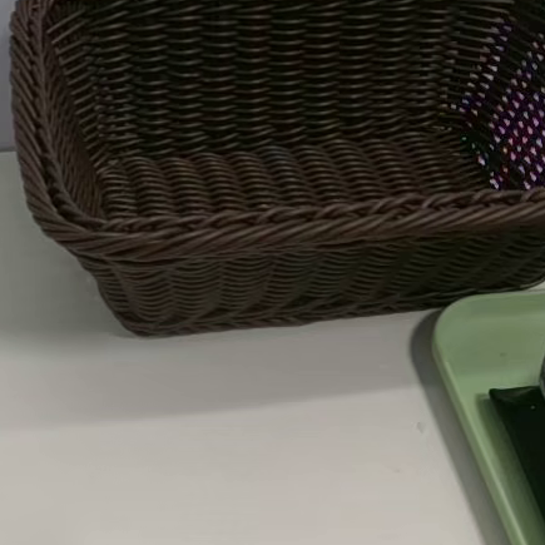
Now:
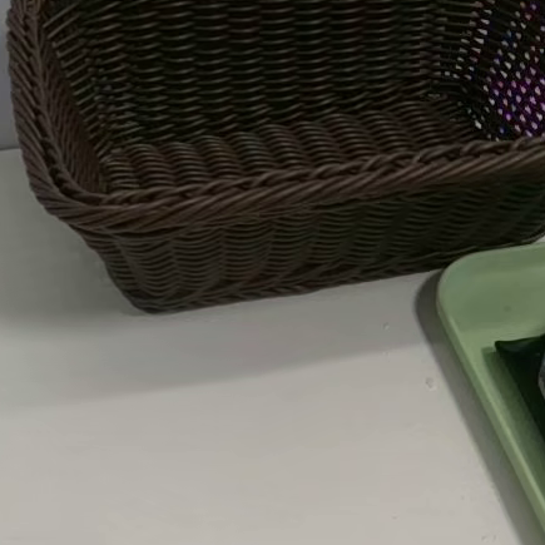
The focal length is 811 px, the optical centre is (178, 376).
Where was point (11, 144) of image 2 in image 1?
[6, 148]
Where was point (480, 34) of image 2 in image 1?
[490, 70]
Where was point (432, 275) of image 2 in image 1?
[429, 314]
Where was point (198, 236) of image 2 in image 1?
[197, 266]
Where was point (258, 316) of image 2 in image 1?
[251, 346]
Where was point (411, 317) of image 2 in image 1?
[405, 357]
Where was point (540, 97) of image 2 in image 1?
out of view
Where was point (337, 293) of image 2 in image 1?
[332, 327]
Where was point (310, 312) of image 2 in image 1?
[303, 345]
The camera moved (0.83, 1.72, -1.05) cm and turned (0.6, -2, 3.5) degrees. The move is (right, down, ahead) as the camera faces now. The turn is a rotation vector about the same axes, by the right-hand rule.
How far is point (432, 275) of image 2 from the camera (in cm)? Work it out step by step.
In image 1: (429, 314)
Lens distortion: small
With the camera's turn undone = (429, 314) rotated by (-0.6, 2, -3.5) degrees = (456, 306)
Disparity in y = 306 - 275 = 31 px
Pixels from centre = 306 - 376 = -70 px
Depth = (focal length · move down - pixels from centre · move ahead) / disparity = (811 · 1.72 - (-70) · (-1.05)) / 31 = (1394.92 - 73.5) / 31 = 1321.42 / 31 = 42.6 cm
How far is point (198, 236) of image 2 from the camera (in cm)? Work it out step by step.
In image 1: (197, 266)
Lens distortion: small
With the camera's turn undone = (197, 266) rotated by (-0.6, 2, -3.5) degrees = (219, 273)
Disparity in y = 273 - 236 = 37 px
Pixels from centre = 273 - 376 = -103 px
Depth = (focal length · move down - pixels from centre · move ahead) / disparity = (811 · 1.72 - (-103) · (-1.05)) / 37 = (1394.92 - 108.15) / 37 = 1286.77 / 37 = 34.8 cm
